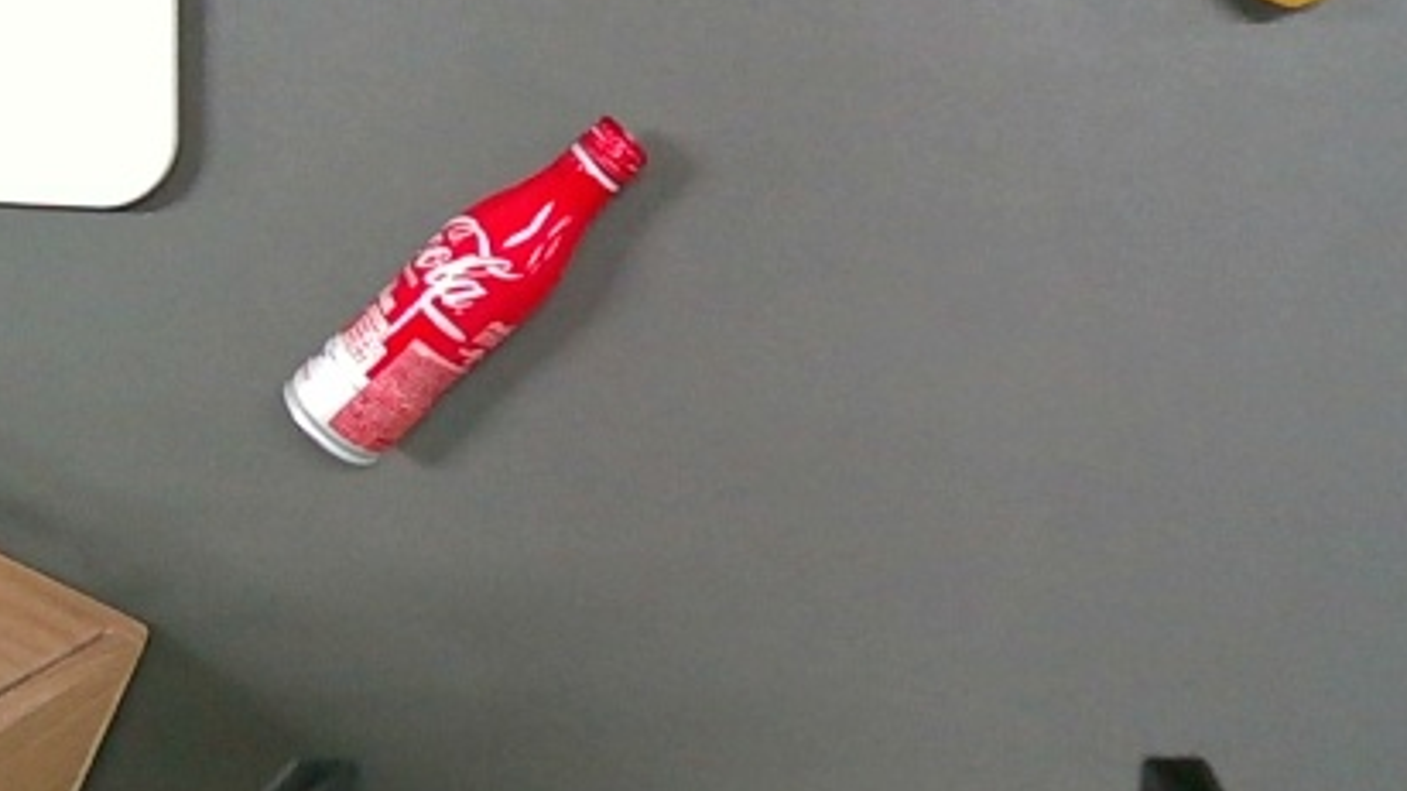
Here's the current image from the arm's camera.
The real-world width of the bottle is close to 5.0 cm.
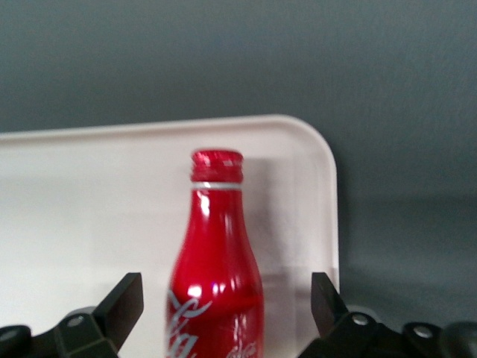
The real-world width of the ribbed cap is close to 1.8 cm.
